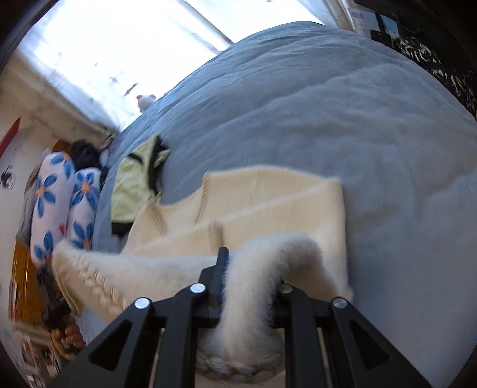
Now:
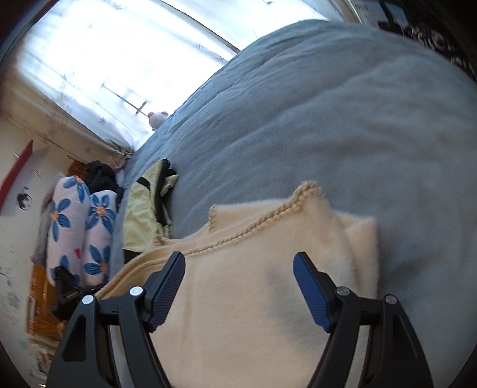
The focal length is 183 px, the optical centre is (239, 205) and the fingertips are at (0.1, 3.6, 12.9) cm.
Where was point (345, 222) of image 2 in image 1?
[315, 182]
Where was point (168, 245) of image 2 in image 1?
[161, 210]
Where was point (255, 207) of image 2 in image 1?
[245, 172]
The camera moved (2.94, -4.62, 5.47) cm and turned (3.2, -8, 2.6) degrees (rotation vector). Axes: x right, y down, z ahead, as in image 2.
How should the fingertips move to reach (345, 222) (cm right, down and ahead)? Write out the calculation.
In image 1: (315, 182)
Lens distortion: too large to triangulate
Estimated depth ≈ 17.3 cm
Right of the camera ≈ 11.5 cm
Down from the camera ≈ 1.8 cm
Offset = (right, down, depth) − fingertips = (11.5, 1.8, 17.3) − (0.1, 3.6, 12.9) = (11.4, -1.8, 4.4) cm
Between the fingers? no
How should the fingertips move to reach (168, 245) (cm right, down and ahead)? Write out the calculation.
In image 1: (161, 210)
Lens distortion: too large to triangulate
Estimated depth ≈ 34.8 cm
Right of the camera ≈ -14.5 cm
Down from the camera ≈ 8.1 cm
Offset = (right, down, depth) − fingertips = (-14.5, 8.1, 34.8) − (0.1, 3.6, 12.9) = (-14.6, 4.5, 21.9) cm
Between the fingers? no
